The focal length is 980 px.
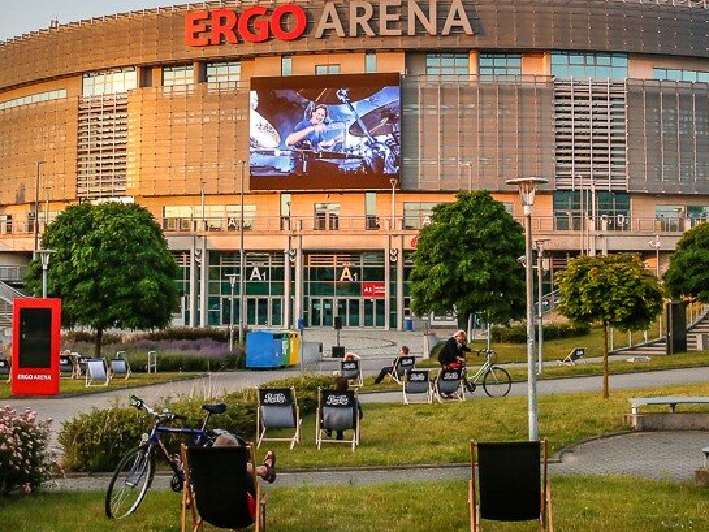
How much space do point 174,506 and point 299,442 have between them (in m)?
5.25

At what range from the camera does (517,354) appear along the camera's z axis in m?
37.6

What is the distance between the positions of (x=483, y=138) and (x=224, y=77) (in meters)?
20.3

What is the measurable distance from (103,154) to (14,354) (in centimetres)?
5569

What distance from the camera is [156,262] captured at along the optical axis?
3658 cm

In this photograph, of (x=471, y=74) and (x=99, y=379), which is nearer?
(x=99, y=379)

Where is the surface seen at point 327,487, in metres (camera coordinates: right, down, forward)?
(-0.30, 2.48, 11.13)

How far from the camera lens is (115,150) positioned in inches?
3009

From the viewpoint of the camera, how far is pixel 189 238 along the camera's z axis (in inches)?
2572

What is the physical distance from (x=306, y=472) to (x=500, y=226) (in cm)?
2734

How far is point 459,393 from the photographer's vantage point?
22055 mm

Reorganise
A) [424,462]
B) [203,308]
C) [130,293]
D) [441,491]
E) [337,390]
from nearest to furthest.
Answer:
[441,491]
[424,462]
[337,390]
[130,293]
[203,308]

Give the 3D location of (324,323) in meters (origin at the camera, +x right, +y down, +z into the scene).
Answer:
(-2.00, 3.82, 66.29)

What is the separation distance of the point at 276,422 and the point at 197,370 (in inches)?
740

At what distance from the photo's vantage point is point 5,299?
5545 centimetres

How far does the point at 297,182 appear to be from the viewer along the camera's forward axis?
70.2 meters

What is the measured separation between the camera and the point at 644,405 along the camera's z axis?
16.2 meters

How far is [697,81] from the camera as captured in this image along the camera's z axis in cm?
7279

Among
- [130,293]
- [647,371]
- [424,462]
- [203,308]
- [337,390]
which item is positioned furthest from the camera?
[203,308]

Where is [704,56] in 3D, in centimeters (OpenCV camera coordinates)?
(2588, -1550, 7173)

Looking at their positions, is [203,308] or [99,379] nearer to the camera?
[99,379]

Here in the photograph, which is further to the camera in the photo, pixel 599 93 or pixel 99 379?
pixel 599 93

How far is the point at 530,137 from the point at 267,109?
19029 millimetres
